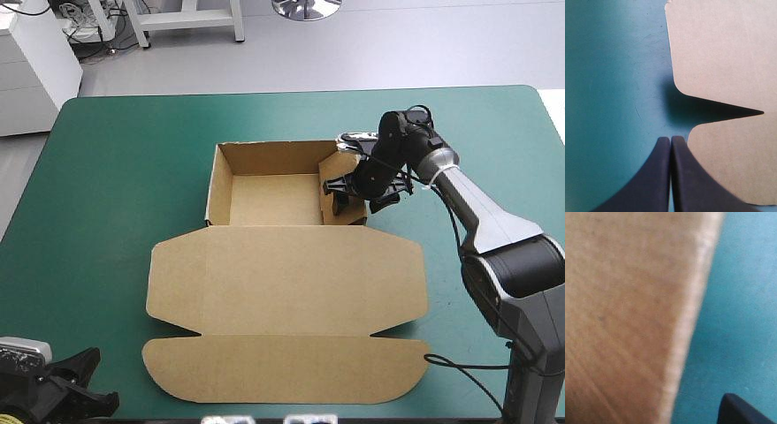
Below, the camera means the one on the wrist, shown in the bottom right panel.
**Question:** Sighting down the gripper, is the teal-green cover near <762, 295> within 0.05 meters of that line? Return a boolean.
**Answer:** false

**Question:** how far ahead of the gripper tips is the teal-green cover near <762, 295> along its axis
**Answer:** Around 4.5 centimeters forward.

